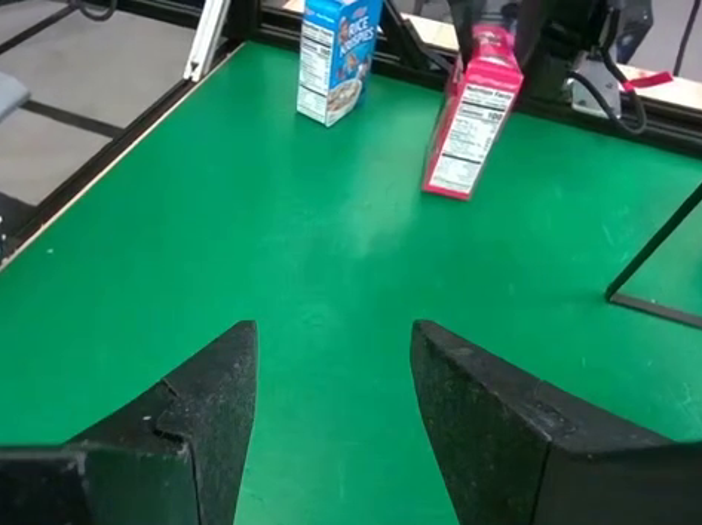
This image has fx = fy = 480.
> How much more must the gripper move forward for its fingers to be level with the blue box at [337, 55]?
0.384 metres
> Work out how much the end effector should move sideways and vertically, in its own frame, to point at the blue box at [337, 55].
0.024 metres right; 0.080 metres up
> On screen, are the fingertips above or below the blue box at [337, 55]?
below
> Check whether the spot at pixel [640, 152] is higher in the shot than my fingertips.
yes
